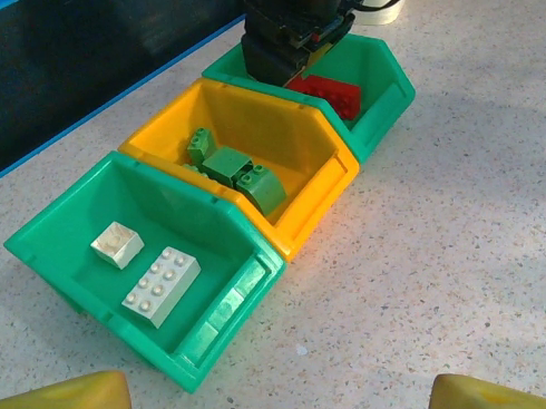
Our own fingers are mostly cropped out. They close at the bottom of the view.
The lateral move that lines the hand up with the containers at [227, 305] is 37 millimetres left.
The along-axis distance from the fingertips to the containers at [227, 305] works out to 189 millimetres.
